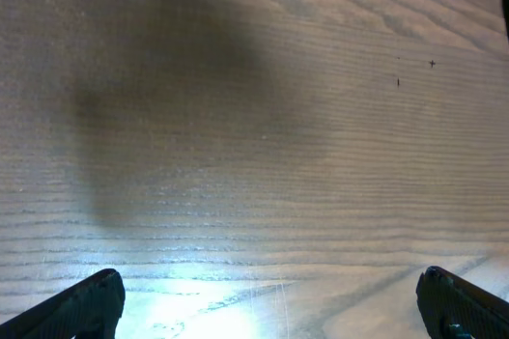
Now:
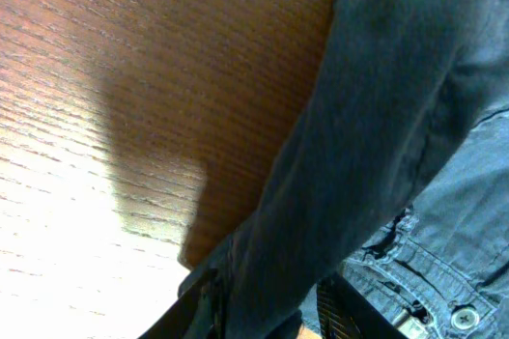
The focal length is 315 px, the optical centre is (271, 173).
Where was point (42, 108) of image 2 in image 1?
out of view
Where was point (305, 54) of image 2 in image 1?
[111, 64]
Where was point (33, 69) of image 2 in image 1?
out of view
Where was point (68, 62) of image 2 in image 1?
out of view
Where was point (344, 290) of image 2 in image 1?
on the gripper
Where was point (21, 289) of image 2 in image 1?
out of view
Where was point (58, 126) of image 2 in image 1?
out of view
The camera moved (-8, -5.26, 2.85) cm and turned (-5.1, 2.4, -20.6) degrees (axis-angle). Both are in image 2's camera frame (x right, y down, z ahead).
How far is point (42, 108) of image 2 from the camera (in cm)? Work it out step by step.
Match in image 1: out of view, so can't triangulate
Depth by eye: about 10.6 cm
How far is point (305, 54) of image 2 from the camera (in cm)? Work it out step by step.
Match in image 1: (111, 64)
Lens distortion: small
Without the rotation = (111, 64) rotated by (5.1, -2.4, 20.6) degrees = (144, -26)
Parallax in x = 144 - 305 = -161 px
Pixels from centre = 144 - 271 = -127 px
Depth = (focal length * move right - pixels from centre * move ahead) / parallax = (315 * (-8) - (-127) * 2.85) / (-161) = (-2520 - (-361.95)) / (-161) = -2158.05 / (-161) = 13.4 cm
